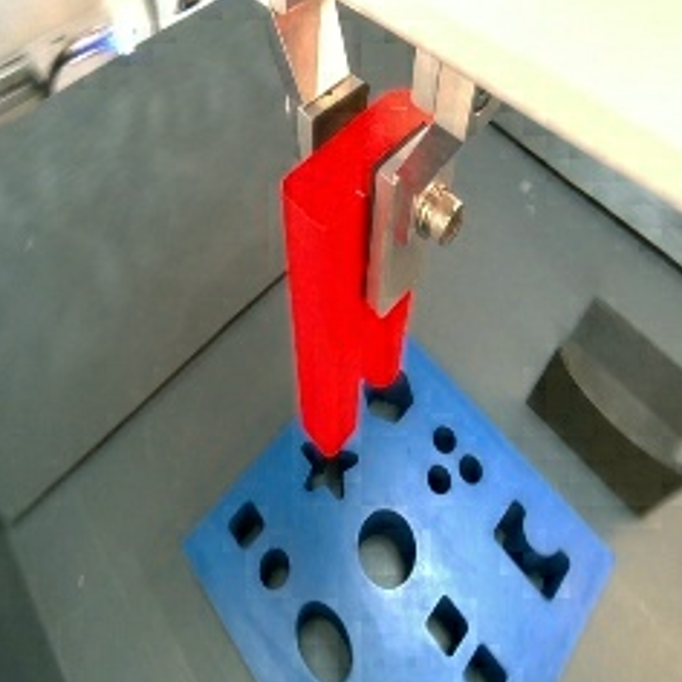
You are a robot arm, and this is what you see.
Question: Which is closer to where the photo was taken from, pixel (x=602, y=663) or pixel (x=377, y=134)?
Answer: pixel (x=377, y=134)

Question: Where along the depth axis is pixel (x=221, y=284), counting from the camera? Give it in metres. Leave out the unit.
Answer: 0.453

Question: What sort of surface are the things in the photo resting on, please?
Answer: A plain grey surface

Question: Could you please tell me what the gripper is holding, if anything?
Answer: The gripper is holding a red, two-pronged piece.

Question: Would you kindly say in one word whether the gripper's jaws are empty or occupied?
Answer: Occupied

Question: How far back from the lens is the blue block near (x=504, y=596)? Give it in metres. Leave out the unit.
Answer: 0.317

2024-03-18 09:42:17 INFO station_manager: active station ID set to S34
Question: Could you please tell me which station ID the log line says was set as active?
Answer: Station S34

